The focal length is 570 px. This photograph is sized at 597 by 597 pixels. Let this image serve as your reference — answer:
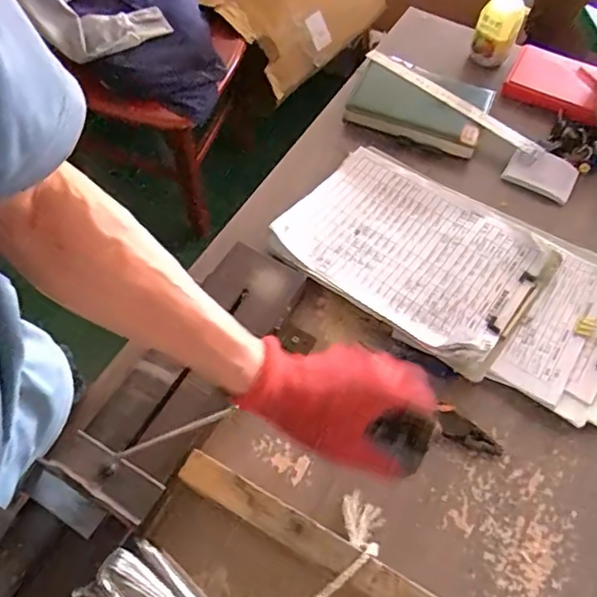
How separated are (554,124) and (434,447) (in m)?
0.510

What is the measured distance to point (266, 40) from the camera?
126.3 cm

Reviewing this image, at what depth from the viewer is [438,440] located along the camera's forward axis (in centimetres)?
61.8

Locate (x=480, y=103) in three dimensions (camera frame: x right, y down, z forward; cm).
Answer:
(27.3, -29.3, 82.5)

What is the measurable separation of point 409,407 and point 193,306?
17.5 centimetres

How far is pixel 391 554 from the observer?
1.866ft

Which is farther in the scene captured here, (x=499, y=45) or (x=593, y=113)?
(x=499, y=45)

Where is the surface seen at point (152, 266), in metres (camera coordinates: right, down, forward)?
(-0.103, -0.023, 0.404)

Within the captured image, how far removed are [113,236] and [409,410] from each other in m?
0.247

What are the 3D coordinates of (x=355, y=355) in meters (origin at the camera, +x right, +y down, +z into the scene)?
(0.044, 0.044, 0.448)

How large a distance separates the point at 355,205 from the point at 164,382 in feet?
1.085

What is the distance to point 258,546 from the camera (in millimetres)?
562

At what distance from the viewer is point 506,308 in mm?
662

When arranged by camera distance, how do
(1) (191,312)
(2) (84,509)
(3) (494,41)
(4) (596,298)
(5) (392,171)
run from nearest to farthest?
(1) (191,312)
(2) (84,509)
(4) (596,298)
(5) (392,171)
(3) (494,41)

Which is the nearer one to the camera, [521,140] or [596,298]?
[596,298]

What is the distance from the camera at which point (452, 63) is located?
94.8cm

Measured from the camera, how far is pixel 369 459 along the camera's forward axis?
1.404 feet

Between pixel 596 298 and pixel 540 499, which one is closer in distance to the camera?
pixel 540 499

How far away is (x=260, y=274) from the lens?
2.227 feet

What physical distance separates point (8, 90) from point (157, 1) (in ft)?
3.740

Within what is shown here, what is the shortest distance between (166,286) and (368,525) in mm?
330

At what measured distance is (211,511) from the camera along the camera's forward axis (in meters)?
0.574

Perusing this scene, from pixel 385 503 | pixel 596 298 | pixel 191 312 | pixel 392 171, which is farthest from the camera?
pixel 392 171
